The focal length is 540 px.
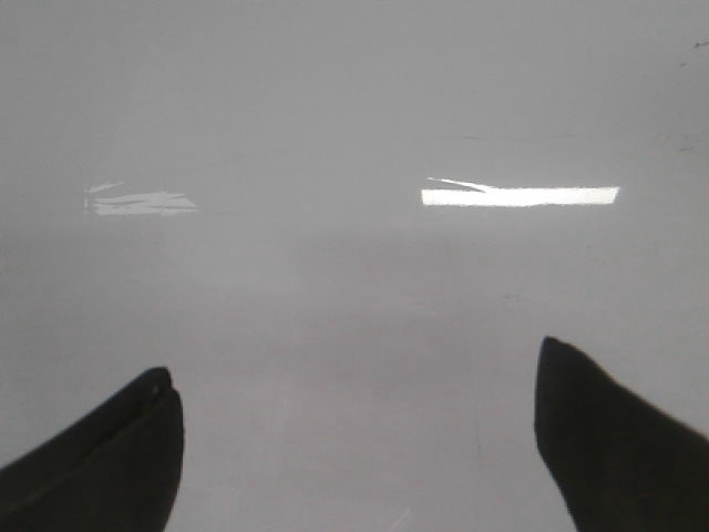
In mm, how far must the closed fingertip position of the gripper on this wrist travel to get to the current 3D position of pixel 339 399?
260

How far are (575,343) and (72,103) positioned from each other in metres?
0.381

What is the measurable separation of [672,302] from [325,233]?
21.4 cm

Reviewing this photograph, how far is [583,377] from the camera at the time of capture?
100mm

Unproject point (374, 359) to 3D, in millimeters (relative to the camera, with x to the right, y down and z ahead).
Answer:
(16, 71, 362)

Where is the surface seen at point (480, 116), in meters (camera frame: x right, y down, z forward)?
(0.080, -0.084, 0.339)

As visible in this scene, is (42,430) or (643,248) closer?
(643,248)

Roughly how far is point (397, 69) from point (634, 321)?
21.1cm

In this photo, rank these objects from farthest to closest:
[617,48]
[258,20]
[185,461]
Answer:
[185,461] > [258,20] > [617,48]

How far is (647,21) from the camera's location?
0.317 m

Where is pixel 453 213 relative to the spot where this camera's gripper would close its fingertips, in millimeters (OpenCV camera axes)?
(62, -57, 229)

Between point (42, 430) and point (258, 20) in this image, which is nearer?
point (258, 20)

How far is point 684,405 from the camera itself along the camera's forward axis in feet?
1.060

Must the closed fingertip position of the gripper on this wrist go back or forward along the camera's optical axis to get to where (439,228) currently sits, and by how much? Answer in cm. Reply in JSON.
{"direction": "forward", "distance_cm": 23.2}

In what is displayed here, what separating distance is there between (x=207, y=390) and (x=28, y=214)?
0.190 meters

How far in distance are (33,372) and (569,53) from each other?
0.435m

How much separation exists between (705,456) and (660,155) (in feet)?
0.952

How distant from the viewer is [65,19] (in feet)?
1.294

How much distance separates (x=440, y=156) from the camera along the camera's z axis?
346mm

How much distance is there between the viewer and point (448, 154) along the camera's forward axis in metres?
0.345

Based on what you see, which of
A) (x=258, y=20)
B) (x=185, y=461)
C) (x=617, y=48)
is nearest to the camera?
(x=617, y=48)

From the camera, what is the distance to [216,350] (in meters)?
0.385

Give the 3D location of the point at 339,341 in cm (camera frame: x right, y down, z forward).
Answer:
(-0.8, 6.0, 36.6)

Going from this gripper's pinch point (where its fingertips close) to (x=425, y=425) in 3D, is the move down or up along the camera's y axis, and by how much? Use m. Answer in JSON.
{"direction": "down", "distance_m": 0.080}

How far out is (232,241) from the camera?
14.91 inches

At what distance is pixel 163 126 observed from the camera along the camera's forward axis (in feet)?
1.261

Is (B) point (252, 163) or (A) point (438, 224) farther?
(B) point (252, 163)
